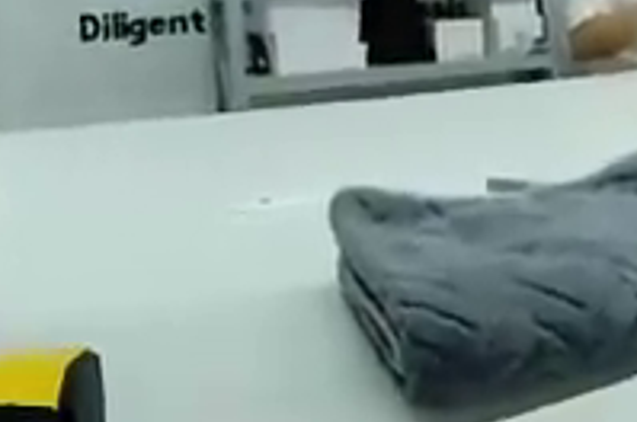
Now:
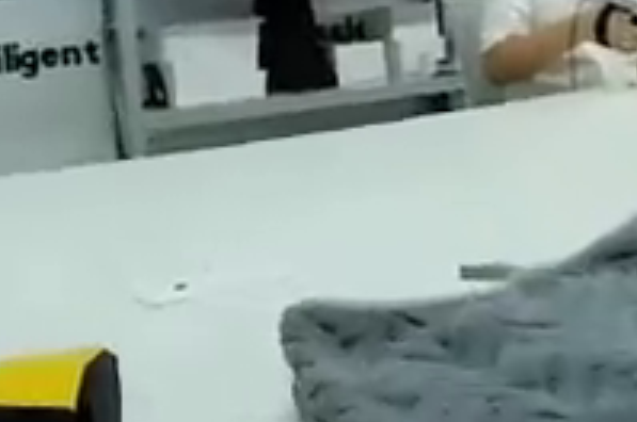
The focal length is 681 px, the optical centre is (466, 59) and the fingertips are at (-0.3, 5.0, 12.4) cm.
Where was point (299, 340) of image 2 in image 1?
[343, 214]
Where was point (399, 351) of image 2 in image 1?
[419, 228]
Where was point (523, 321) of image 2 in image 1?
[523, 214]
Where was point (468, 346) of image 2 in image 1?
[476, 231]
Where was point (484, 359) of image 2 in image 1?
[486, 240]
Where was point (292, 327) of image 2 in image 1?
[339, 205]
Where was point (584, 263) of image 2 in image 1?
[591, 183]
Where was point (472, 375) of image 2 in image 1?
[472, 247]
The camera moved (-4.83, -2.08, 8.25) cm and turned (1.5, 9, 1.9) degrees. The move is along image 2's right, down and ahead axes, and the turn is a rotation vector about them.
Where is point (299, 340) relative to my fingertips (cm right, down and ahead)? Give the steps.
Match in image 1: (343, 214)
Lens distortion: too large to triangulate
Depth by eye ≈ 25.1 cm
Right of the camera ≈ -6.7 cm
Down from the camera ≈ 11.3 cm
From the fingertips = (right, down, depth) - fingertips = (-6.7, 11.3, 25.1) - (-0.3, 5.0, 12.4) = (-6.4, 6.3, 12.7) cm
Is that point where the fingertips would close? no
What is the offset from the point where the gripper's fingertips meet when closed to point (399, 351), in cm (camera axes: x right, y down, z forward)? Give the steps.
Match in image 1: (419, 228)
Lens distortion: too large to triangulate
Depth by eye ≈ 25.9 cm
Right of the camera ≈ -2.7 cm
Down from the camera ≈ 12.0 cm
From the fingertips = (right, down, depth) - fingertips = (-2.7, 12.0, 25.9) - (-0.3, 5.0, 12.4) = (-2.4, 7.0, 13.5) cm
Is that point where the fingertips would close? no
